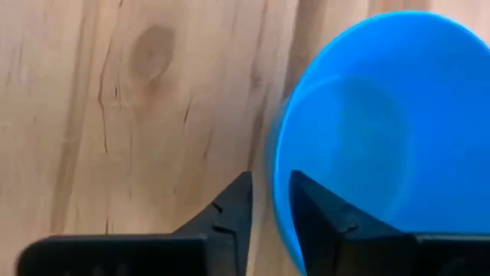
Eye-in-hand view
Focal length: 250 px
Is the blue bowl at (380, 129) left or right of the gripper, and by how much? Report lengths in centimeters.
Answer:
5.9 centimeters right
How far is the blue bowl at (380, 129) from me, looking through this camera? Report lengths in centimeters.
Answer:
~13.2 centimeters
